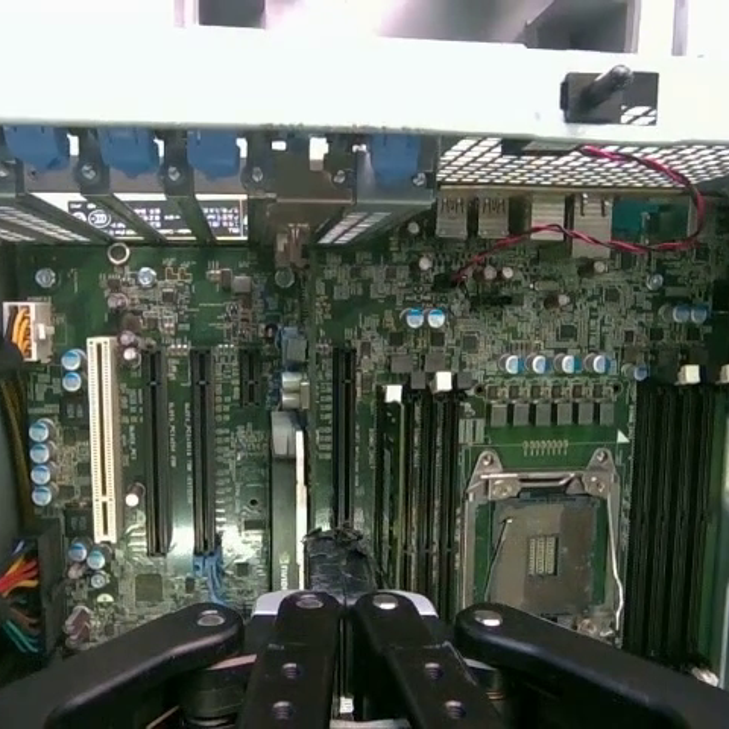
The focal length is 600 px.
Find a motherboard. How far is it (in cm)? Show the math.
Pixel: (233, 401)
Endpoints: (29, 434), (635, 424)
Span in pixels = sqrt((635 - 29)^2 + (434 - 424)^2) = 606 px
Actual span ≈ 27.2 cm
Distance from the camera = focal length * actual span / span in pixels = 600 * 27.2 / 606 = 26.9 cm
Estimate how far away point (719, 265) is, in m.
0.28
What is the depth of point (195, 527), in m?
0.26
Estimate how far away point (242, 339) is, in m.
0.26
